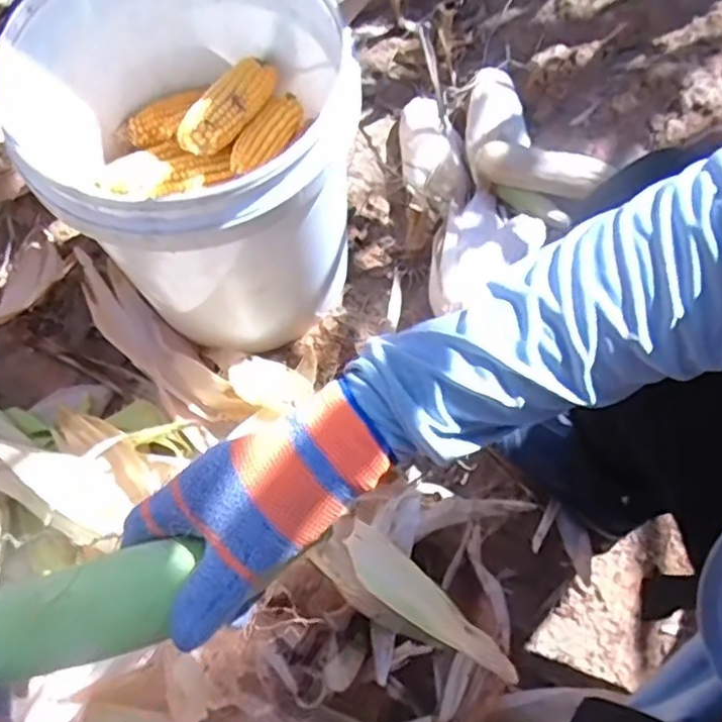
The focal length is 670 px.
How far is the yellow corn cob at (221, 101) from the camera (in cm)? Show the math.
Endpoints: (269, 63), (185, 151)
True span ≈ 11.9 cm
Apparent span = √((269 - 185)² + (151 - 63)²) = 122 px
Depth = focal length × true span / apparent span = 670 × 11.9 / 122 = 65.4 cm
